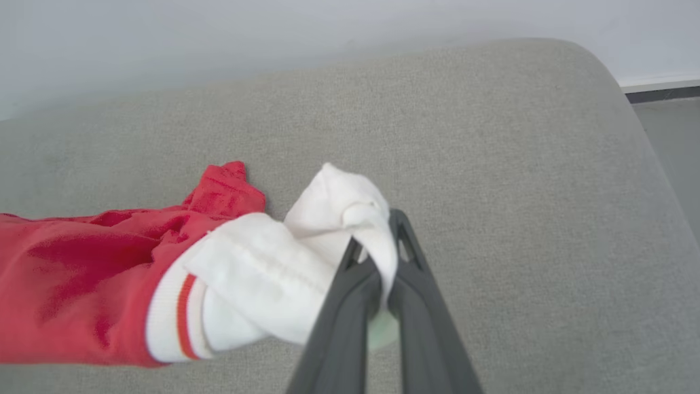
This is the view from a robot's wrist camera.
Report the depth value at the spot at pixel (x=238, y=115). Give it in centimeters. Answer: 41.5 centimeters.
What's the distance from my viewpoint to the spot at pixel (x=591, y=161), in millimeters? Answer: 304 millimeters.
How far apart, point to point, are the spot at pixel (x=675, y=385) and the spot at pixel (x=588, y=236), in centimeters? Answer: 12.7 centimeters.
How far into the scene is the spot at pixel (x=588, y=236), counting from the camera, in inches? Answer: 10.7 inches.
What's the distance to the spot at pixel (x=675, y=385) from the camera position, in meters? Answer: 0.216 meters.
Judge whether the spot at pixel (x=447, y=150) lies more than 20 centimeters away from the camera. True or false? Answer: True.
